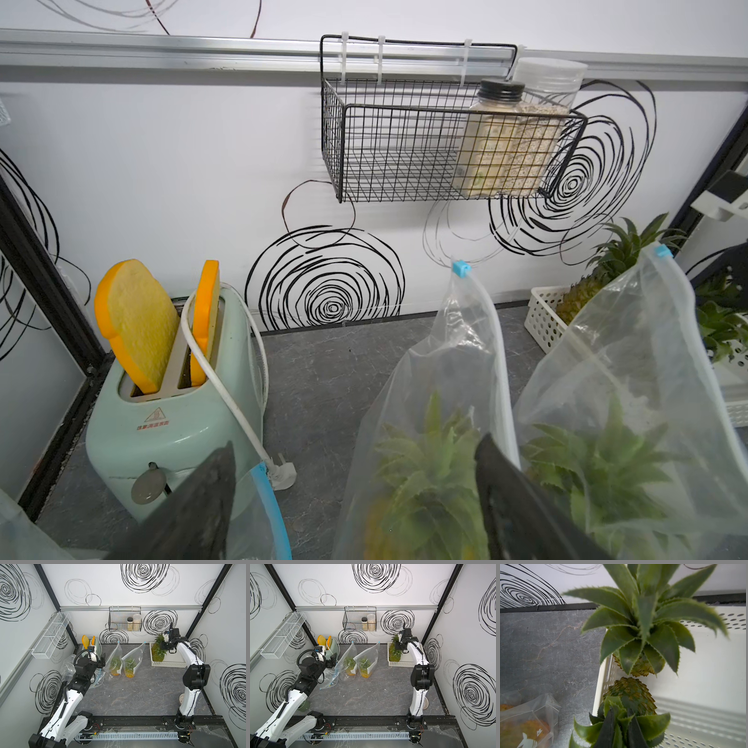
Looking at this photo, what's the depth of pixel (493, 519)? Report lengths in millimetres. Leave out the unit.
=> 84
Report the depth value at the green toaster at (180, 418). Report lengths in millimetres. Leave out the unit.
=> 264
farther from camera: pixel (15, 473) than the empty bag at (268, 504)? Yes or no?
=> yes
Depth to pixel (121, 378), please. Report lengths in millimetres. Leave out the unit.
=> 292
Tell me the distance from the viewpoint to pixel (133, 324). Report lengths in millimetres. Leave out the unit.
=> 290
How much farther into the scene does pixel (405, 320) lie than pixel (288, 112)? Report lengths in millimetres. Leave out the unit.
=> 218
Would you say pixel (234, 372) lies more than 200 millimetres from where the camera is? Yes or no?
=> yes
